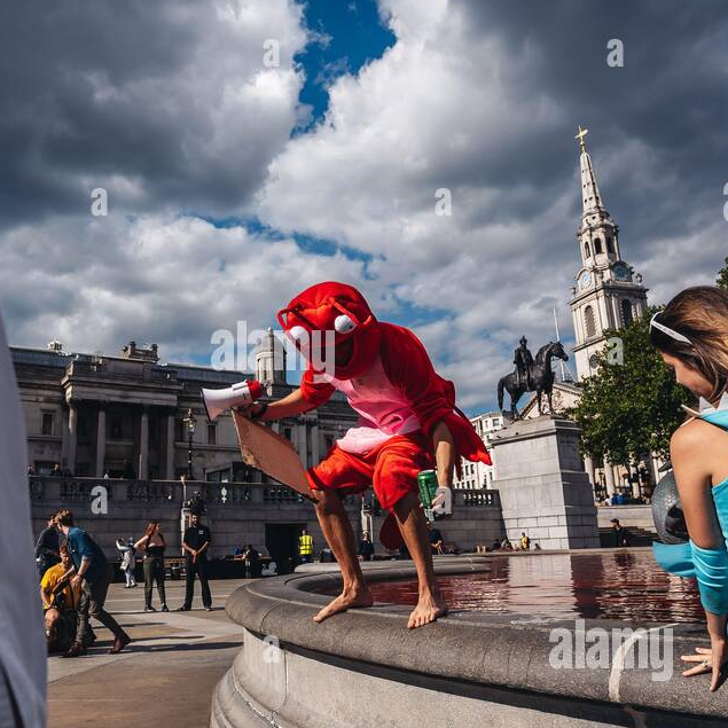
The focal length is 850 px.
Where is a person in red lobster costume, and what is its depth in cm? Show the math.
Position in the image: (383, 436)
Edge pixels: (338, 283), (420, 626)
Size in pixels = sqrt((420 - 338)^2 + (626 - 283)^2) = 353 px
Real size: about 131.2 cm
Depth = focal length * real size / size in pixels = 850 * 131.2 / 353 = 315.9 cm
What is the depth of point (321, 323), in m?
3.086
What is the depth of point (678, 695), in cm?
194.7
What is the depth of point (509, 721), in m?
2.286
